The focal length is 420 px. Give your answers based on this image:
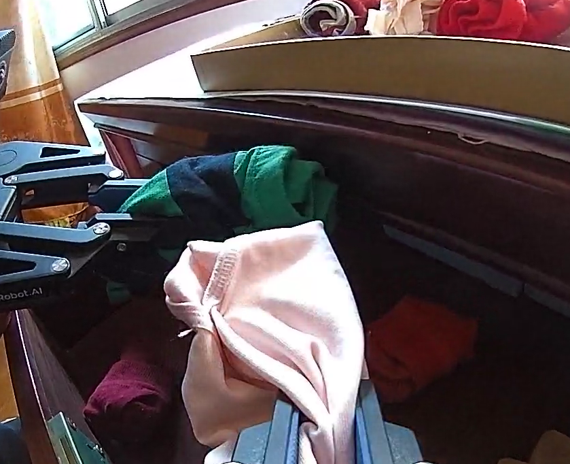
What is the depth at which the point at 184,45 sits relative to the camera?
57.09 inches

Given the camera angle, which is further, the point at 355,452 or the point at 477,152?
the point at 477,152

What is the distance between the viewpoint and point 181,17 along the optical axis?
4.548ft

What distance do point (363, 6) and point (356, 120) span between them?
191 millimetres

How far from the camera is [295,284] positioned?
0.408 feet

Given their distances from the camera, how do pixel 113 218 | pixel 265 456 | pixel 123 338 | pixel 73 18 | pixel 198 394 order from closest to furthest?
pixel 265 456 → pixel 198 394 → pixel 113 218 → pixel 123 338 → pixel 73 18

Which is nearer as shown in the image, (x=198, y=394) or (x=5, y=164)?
(x=198, y=394)

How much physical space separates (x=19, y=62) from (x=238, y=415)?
6.431ft

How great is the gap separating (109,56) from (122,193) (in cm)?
175.1

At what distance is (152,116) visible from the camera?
0.346 meters

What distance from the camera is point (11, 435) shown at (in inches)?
9.52

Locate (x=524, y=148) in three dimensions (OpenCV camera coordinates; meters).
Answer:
(0.081, -0.031, 0.125)

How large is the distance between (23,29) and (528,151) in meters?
1.999

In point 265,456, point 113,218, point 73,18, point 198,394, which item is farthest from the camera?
point 73,18

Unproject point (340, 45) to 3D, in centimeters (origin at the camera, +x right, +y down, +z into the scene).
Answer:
(2.7, -9.8, 20.2)

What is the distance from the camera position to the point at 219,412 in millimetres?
109

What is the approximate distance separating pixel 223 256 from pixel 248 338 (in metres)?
0.029

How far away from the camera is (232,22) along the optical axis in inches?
51.80

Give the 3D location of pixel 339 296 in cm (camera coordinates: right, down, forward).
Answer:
(1.6, 1.9, 12.0)

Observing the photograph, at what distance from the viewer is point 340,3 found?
0.312 metres

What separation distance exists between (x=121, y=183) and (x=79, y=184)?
1.02 inches

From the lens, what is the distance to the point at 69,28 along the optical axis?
5.990ft

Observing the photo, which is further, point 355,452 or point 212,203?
point 212,203
